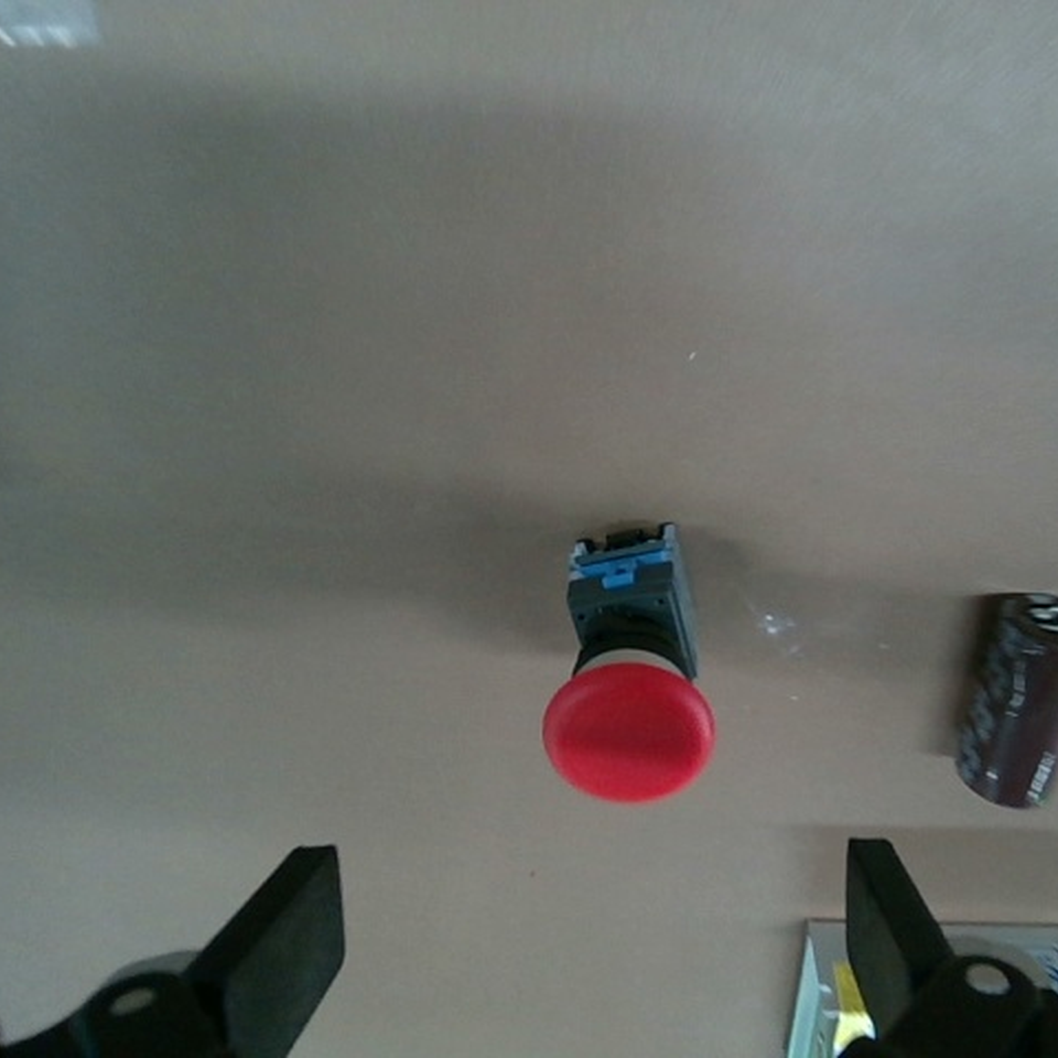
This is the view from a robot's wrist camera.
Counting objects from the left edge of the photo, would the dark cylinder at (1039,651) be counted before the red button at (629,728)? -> No
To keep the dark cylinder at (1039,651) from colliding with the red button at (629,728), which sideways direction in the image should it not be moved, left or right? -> Left
